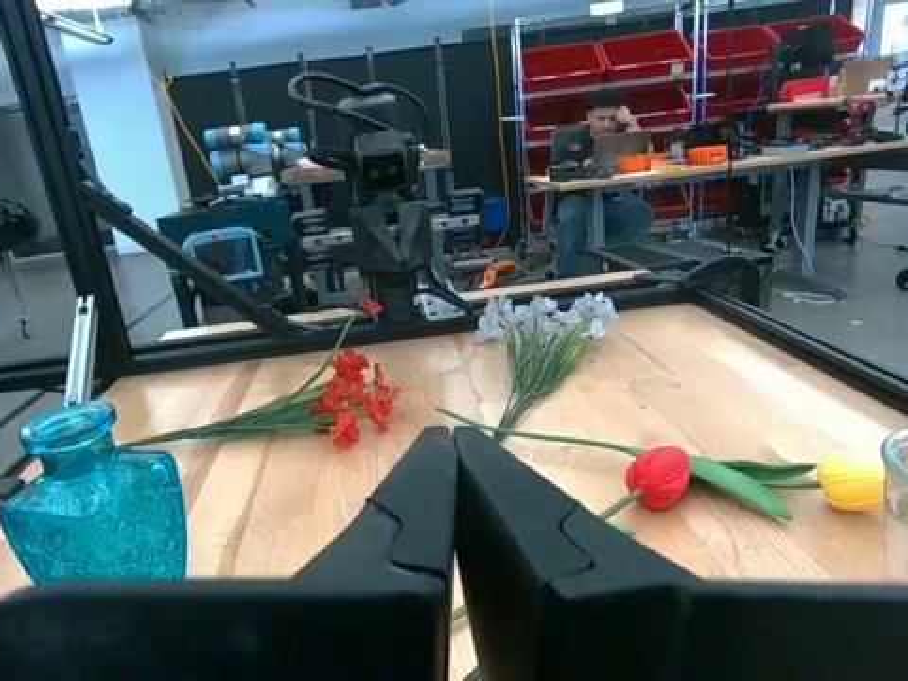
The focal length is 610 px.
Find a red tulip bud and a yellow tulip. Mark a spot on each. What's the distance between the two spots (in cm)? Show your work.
Red tulip bud: at (655, 473), depth ≈ 37.6 cm
Yellow tulip: at (850, 479), depth ≈ 34.9 cm
Gap across the image ≈ 10.2 cm
Depth gap = 37.6 - 34.9 = 2.7 cm
Straight-line distance = sqrt(gap across the image^2 + depth gap^2) = sqrt(10.2^2 + 2.7^2) = 10.6 cm
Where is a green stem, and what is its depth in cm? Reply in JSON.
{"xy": [564, 437], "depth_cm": 47.8}
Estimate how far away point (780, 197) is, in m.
3.516
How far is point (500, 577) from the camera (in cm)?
7.4
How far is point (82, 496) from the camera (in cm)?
28.9
